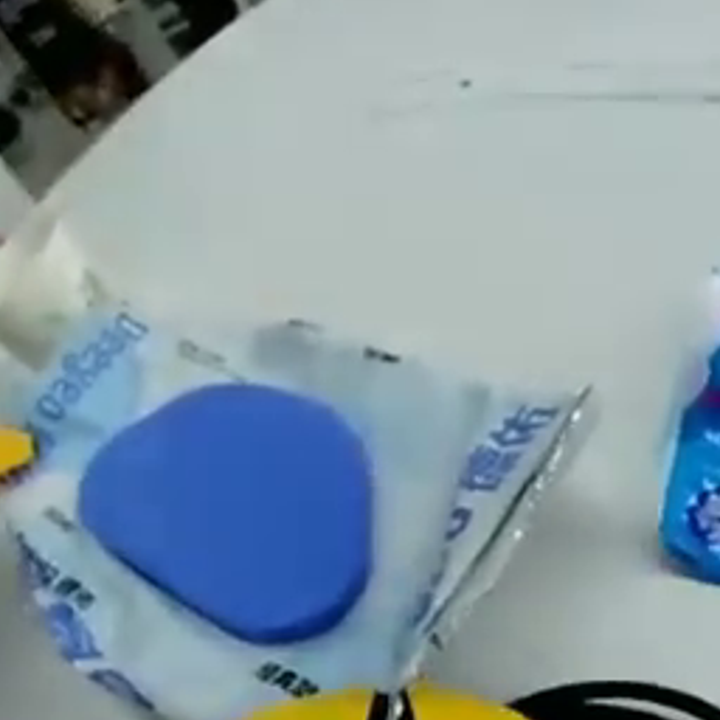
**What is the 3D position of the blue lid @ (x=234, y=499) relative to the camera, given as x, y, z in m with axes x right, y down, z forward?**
[-0.037, 0.026, 0.156]

